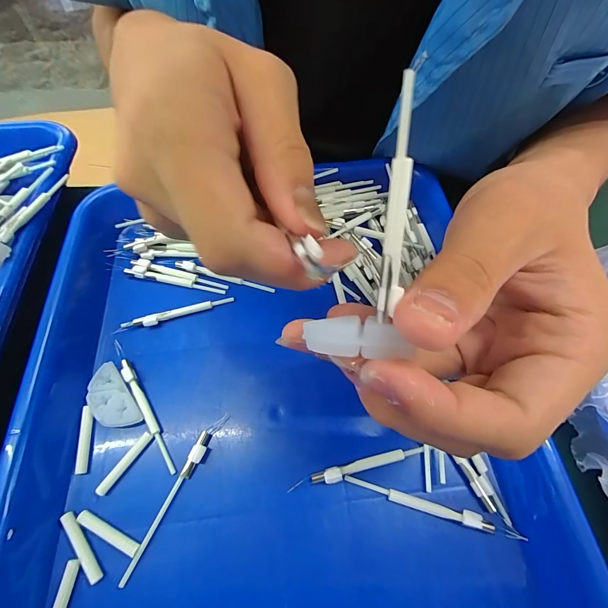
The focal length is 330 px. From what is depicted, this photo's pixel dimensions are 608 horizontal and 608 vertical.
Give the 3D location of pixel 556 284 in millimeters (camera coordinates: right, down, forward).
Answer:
(81, -6, 106)

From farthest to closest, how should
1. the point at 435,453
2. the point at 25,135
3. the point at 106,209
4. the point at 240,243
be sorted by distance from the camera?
1. the point at 25,135
2. the point at 106,209
3. the point at 435,453
4. the point at 240,243

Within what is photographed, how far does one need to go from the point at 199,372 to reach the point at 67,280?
0.10m

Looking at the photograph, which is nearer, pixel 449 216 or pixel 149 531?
pixel 149 531

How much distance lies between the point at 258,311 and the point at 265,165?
117 mm

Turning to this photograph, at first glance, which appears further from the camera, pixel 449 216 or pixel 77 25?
pixel 77 25

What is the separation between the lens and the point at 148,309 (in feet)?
0.69

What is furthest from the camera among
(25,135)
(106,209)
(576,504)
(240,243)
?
(25,135)

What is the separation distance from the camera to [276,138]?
108 millimetres

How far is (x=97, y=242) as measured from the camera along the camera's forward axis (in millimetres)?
225

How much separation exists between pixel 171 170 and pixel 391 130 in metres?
0.16

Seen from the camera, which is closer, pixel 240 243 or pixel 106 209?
pixel 240 243

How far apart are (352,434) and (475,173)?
0.631ft

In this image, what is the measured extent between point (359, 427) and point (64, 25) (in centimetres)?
243.3

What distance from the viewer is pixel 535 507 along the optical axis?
14.8 cm

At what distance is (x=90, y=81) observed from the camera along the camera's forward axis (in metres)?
1.49

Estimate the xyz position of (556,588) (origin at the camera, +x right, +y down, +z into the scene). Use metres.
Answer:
(0.104, 0.117, 0.136)

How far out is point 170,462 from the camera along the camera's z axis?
17.0 cm

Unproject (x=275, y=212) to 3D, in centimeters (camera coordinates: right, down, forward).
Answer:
(-0.9, -2.9, 10.5)

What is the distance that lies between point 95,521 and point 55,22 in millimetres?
2469

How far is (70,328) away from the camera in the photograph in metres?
0.19

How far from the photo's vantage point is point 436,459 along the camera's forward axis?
0.543 ft

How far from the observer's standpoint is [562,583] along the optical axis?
5.30 inches
